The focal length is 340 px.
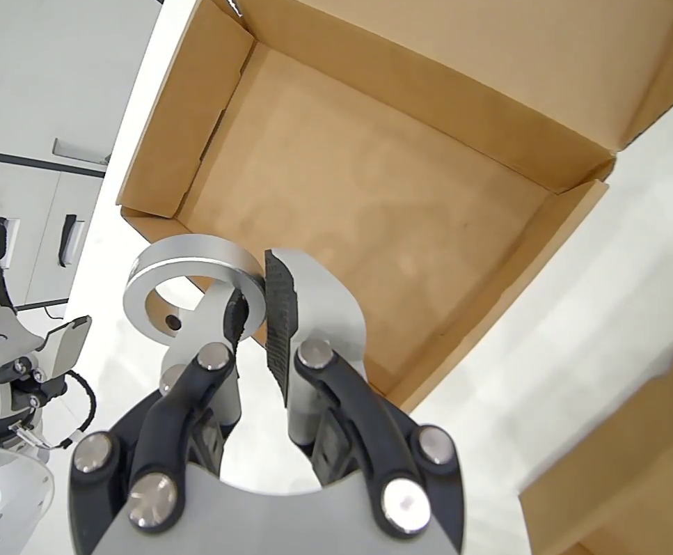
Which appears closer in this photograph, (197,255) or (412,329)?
(197,255)

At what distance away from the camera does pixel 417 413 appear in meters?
0.305

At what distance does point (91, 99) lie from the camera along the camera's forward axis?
529 mm

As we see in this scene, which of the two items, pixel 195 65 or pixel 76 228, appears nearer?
pixel 195 65

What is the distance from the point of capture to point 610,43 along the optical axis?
0.684ft

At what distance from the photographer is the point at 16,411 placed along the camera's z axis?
187mm

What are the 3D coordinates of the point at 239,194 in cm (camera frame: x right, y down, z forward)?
(-10.4, -8.5, 33.4)

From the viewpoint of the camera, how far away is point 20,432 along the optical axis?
21.2cm

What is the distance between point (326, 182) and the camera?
305 mm

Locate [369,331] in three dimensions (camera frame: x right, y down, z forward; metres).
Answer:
(0.026, 0.049, 0.306)

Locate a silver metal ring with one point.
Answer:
(189, 280)

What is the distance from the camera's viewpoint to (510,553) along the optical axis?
0.290 meters

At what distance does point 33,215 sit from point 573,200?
0.795m

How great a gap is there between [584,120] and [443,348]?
0.160 metres

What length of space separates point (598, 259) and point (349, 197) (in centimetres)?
18.8

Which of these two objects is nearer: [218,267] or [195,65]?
[218,267]

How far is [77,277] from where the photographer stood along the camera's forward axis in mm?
433

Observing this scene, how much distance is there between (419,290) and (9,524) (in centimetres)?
40.4
